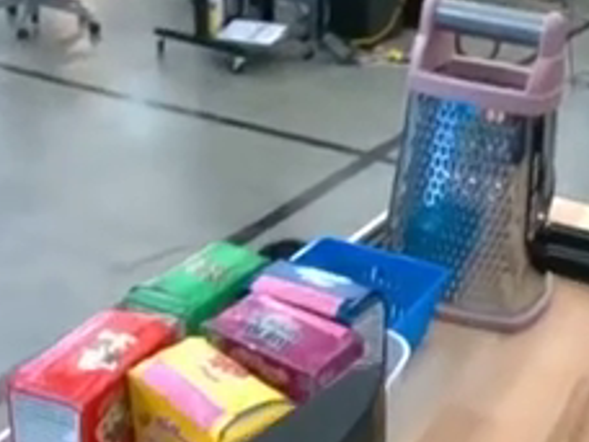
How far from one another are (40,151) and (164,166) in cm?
47.6

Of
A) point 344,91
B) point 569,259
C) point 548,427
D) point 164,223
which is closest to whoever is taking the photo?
point 548,427

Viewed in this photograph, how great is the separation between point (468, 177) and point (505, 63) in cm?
9.1

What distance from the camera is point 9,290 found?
2.418 m

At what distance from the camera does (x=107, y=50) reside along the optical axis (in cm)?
453.3

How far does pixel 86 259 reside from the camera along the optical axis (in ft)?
8.430

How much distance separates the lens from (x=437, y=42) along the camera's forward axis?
64.8 centimetres

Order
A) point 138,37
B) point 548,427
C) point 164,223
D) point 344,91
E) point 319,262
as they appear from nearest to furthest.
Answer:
point 548,427
point 319,262
point 164,223
point 344,91
point 138,37

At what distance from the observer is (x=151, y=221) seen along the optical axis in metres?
2.804

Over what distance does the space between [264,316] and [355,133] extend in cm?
320.5

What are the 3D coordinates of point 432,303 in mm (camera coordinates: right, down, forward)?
(104, 62, 620)

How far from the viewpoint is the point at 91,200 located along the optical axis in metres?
2.941

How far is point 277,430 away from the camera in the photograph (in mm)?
88

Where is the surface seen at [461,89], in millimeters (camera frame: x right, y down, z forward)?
(124, -98, 616)

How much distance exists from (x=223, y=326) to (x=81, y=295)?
2.046m

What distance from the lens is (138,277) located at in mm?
2472

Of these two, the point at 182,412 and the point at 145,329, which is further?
the point at 145,329

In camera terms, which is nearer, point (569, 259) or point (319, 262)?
point (319, 262)

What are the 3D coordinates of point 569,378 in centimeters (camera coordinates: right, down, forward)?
(20.3, 11.7, 59.3)

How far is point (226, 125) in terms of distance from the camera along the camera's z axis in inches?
142.96

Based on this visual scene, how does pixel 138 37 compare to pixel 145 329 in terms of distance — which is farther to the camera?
pixel 138 37

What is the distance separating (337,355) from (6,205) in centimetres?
265.1

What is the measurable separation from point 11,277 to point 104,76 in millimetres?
1858
